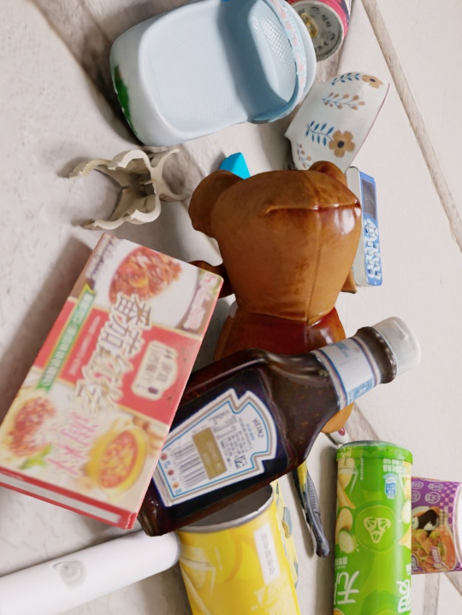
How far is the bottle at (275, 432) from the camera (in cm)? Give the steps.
Edges: (148, 487), (418, 351)
Physical size parallel to the image plane ≈ 18.0 cm
Size in pixels = √((418 − 148)² + (487 − 351)²) = 302 px
Focal length ≈ 790 px
Distance = focal length × physical size ÷ size in pixels = 790 × 18.0 ÷ 302 = 47.1 cm
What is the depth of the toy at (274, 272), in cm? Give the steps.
Edges: (274, 171), (274, 354)
Physical size parallel to the image plane ≈ 12.5 cm
Size in pixels = 354 − 171 = 183 px
Distance = focal length × physical size ÷ size in pixels = 790 × 12.5 ÷ 183 = 54.0 cm
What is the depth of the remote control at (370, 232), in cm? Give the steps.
Edges: (354, 166), (363, 287)
Physical size parallel to the image plane ≈ 12.9 cm
Size in pixels = √((363 − 354)² + (287 − 166)²) = 121 px
Distance = focal length × physical size ÷ size in pixels = 790 × 12.9 ÷ 121 = 84.2 cm
